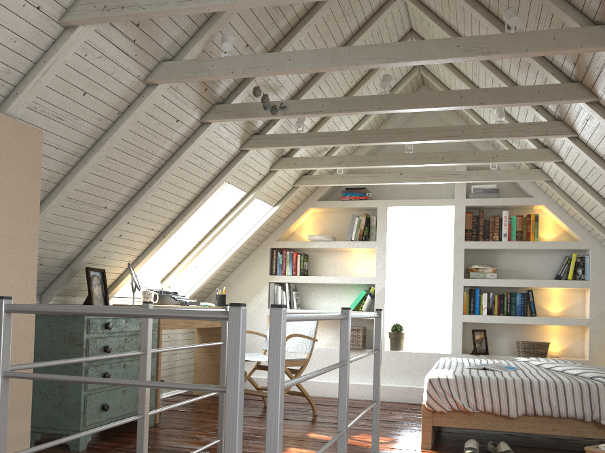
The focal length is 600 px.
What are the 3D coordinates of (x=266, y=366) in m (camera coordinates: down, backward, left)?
(1.10, -4.61, 0.28)

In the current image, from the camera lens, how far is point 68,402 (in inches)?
126

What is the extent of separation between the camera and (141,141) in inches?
130

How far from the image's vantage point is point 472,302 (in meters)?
5.22

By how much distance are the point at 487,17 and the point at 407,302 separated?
122 inches

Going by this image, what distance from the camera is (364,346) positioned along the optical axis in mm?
5477

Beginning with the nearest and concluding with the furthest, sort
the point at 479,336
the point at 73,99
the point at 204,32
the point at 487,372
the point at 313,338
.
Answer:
the point at 73,99, the point at 204,32, the point at 487,372, the point at 313,338, the point at 479,336

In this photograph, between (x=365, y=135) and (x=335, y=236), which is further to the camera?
(x=335, y=236)

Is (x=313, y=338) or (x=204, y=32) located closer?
(x=204, y=32)

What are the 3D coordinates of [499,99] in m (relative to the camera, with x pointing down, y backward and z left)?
(-0.64, -3.07, -0.99)

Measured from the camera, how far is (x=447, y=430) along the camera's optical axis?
13.0 ft

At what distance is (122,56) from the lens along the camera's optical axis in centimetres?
275

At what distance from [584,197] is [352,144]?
183 centimetres

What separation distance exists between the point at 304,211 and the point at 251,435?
2568mm

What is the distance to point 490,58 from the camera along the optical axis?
2.55 meters

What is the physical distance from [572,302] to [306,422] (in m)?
2.66

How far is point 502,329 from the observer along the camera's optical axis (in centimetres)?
528

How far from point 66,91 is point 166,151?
0.90m

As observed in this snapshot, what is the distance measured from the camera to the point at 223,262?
5385 mm

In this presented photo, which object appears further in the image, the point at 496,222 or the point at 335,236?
the point at 335,236

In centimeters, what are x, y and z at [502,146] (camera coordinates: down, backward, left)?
(-67, -509, -169)

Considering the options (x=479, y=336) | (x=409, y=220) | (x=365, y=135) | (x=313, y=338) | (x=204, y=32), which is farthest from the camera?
(x=409, y=220)

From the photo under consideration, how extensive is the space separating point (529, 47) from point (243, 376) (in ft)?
6.14
